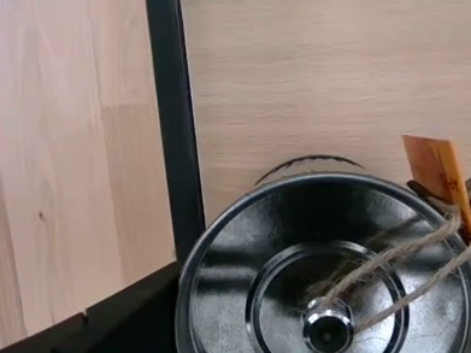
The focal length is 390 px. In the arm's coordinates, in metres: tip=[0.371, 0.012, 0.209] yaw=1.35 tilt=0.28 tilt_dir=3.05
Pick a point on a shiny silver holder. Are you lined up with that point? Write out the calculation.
Shiny silver holder: at (328, 319)
Where the gripper would land: (329, 283)
Error right in the picture ≈ -0.002 m
Error up in the picture ≈ -0.001 m
Picture right, in the arm's axes = (cos(yaw), sin(yaw)) = (cos(1.35), sin(1.35)) = (0.219, 0.976)
Picture up, in the arm's axes = (-sin(yaw), cos(yaw)) = (-0.976, 0.219)
Move = error right × picture right + error up × picture up = -0.002 × (0.219, 0.976) + (-0.001) × (-0.976, 0.219) = (0.001, -0.002) m
New position = tip + move = (0.371, 0.012) + (0.001, -0.002) = (0.372, 0.010) m
Distance to move = √(0.001² + (-0.002)²) = 0.002 m
Lined up (within 0.02 m)? 0.002 < 0.02, so yes
